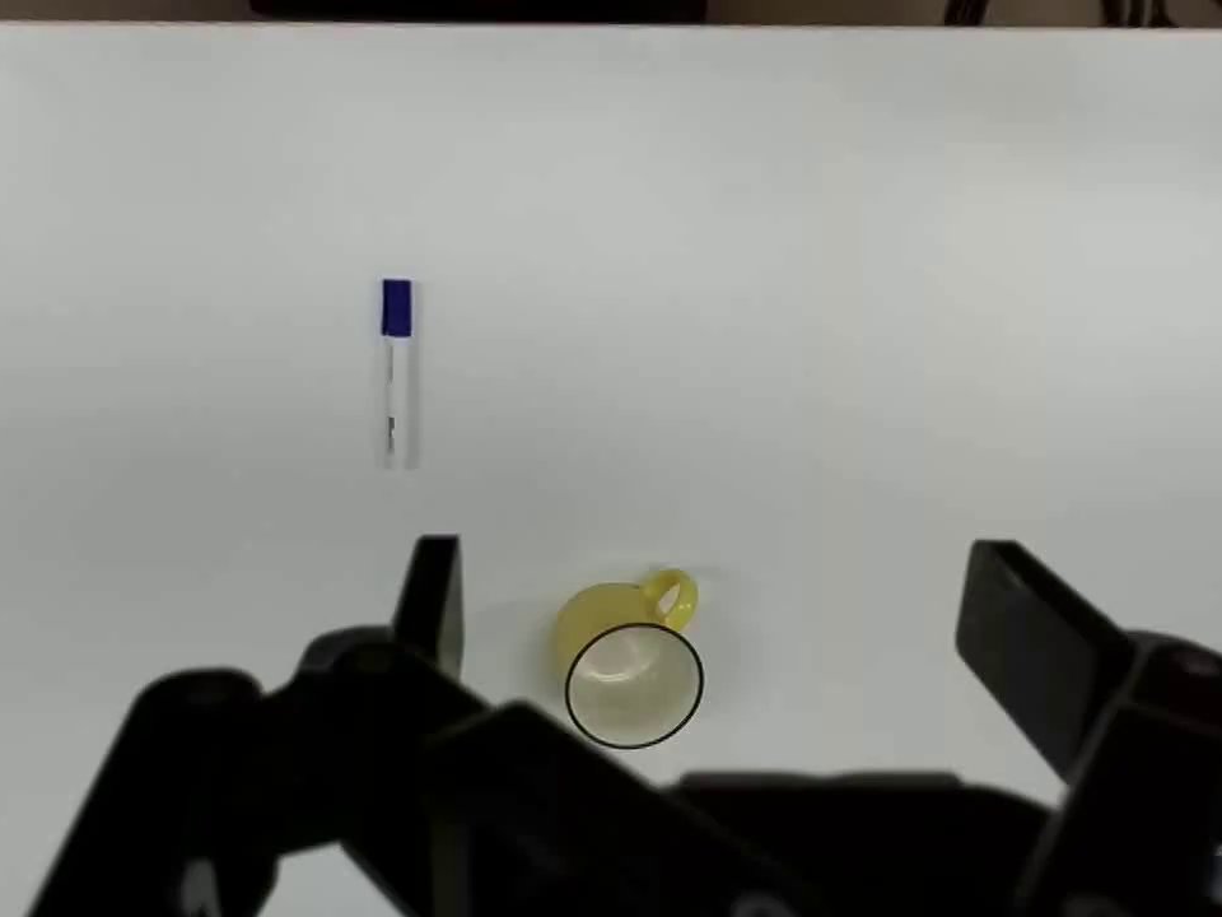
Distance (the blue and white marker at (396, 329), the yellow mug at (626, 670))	30.5cm
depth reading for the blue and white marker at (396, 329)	62.4cm
